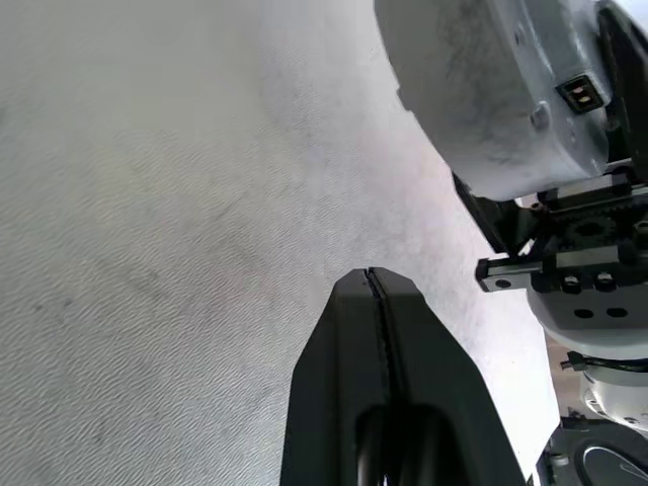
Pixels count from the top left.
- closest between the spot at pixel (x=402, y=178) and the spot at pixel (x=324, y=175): The spot at pixel (x=324, y=175)
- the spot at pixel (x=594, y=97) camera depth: 9.1 centimetres
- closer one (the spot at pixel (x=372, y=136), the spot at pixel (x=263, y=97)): The spot at pixel (x=263, y=97)
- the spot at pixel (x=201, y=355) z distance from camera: 12.2 centimetres
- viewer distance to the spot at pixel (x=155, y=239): 11.6 centimetres
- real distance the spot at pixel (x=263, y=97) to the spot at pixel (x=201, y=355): 10.4 centimetres
